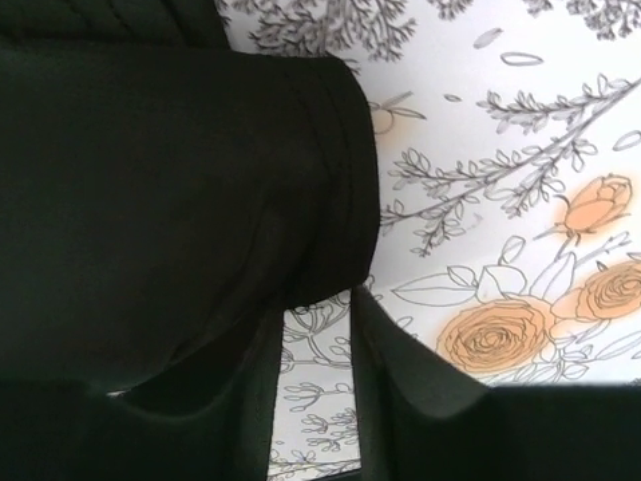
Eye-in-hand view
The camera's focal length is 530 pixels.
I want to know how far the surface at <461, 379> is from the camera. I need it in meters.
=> 0.083 m.
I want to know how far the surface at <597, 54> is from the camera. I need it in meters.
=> 0.113 m.
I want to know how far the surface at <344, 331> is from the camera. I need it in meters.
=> 0.167 m.
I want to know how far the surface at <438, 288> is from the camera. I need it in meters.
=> 0.157 m.
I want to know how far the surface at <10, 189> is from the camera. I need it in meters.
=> 0.120 m.
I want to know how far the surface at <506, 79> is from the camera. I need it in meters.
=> 0.115 m.
